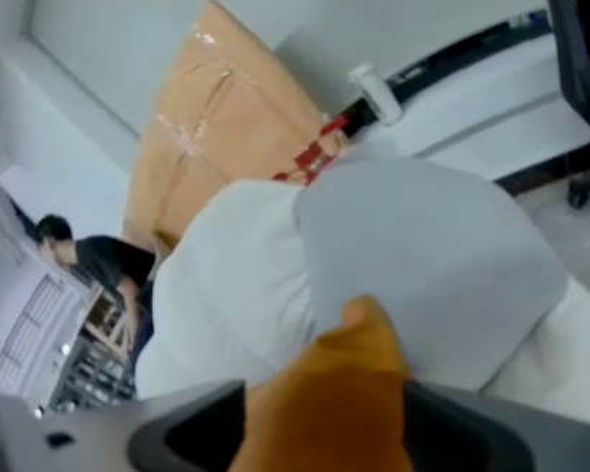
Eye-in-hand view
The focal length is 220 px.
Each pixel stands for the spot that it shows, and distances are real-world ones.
Q: Next, the distance between pixel (256, 120) and pixel (179, 160).
A: 369 mm
Q: Next, the distance between pixel (143, 239) and pixel (347, 114).
A: 1294 mm
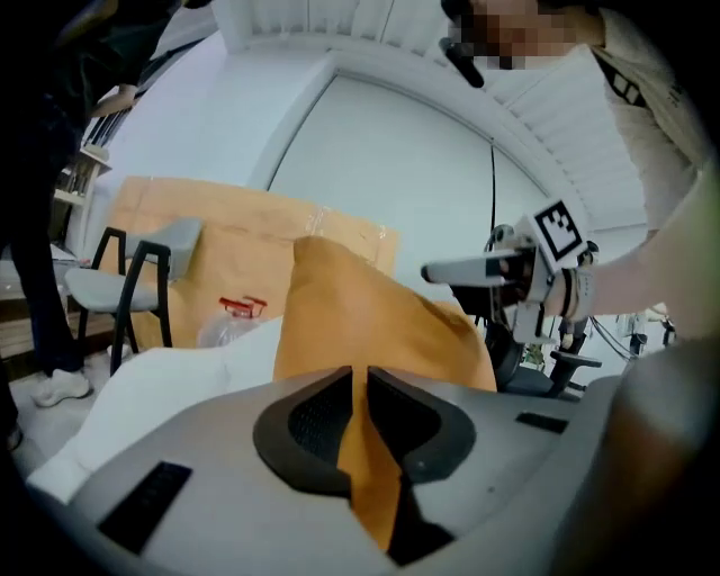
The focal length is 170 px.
Q: Next, the distance between pixel (480, 171) and pixel (281, 264).
A: 1801 mm
Q: Next, the distance between pixel (451, 253) and pixel (367, 180).
A: 778 mm
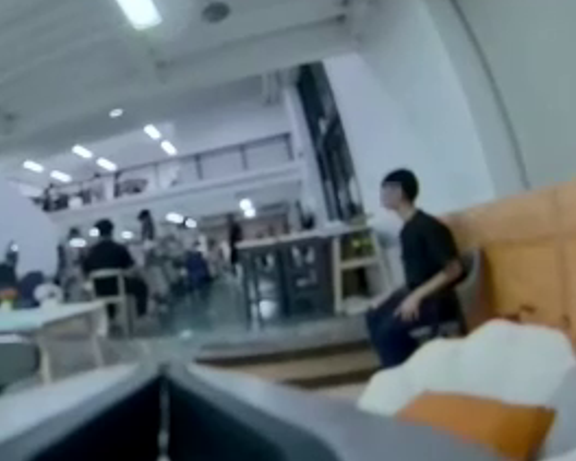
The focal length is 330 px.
Q: Next, the distance between pixel (197, 127) and pixel (267, 167).
A: 1346 mm
Q: Next, the distance between pixel (439, 418) and pixel (446, 282).
A: 862 mm
